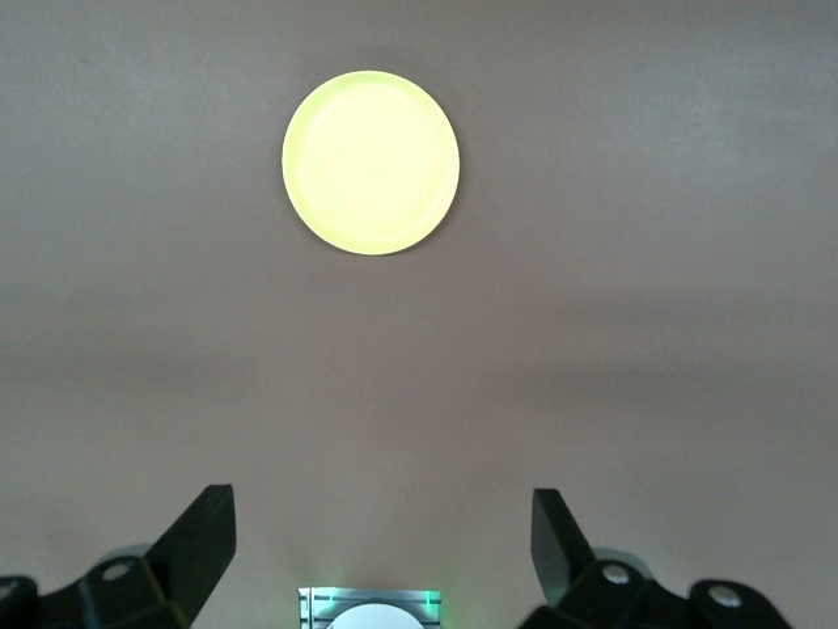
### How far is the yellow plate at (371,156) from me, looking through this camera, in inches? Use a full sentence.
The camera is separated from the yellow plate at (371,156) by 21in.

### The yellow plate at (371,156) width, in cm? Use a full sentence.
Side to side, the width of the yellow plate at (371,156) is about 19cm.

